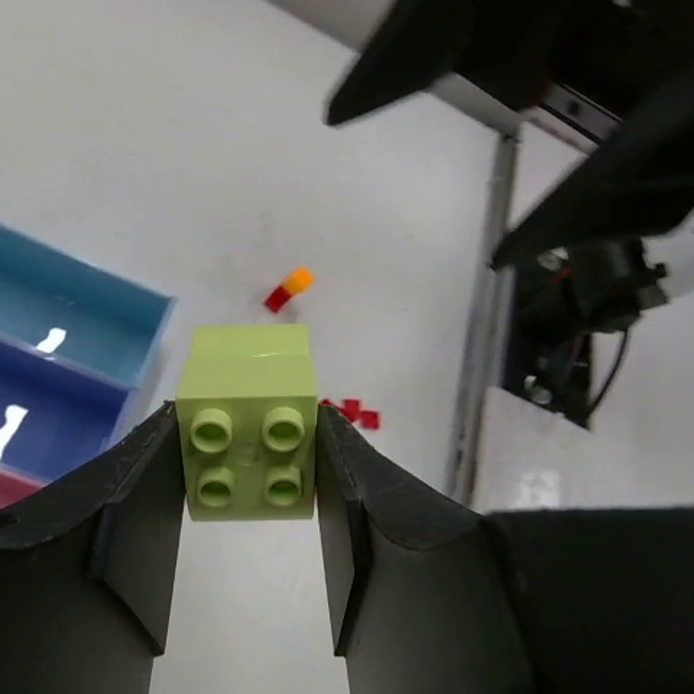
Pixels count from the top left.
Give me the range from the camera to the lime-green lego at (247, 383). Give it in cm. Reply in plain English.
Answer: The camera sees the lime-green lego at (247, 383) at a depth of 13.1 cm.
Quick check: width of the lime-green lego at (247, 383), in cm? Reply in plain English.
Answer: The lime-green lego at (247, 383) is roughly 3.1 cm across.
